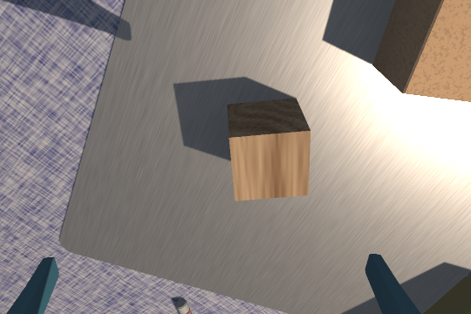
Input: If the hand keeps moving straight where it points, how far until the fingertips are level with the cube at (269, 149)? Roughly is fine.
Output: 3 inches
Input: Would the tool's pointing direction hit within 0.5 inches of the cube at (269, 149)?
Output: no
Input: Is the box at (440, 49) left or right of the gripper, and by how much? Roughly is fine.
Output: 4 inches right
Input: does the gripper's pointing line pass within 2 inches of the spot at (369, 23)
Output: no
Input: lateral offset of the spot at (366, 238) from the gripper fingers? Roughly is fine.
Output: 5 inches right
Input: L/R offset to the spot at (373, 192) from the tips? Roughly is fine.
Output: 5 inches right
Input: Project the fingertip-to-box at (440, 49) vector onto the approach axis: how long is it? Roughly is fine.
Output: 3 inches
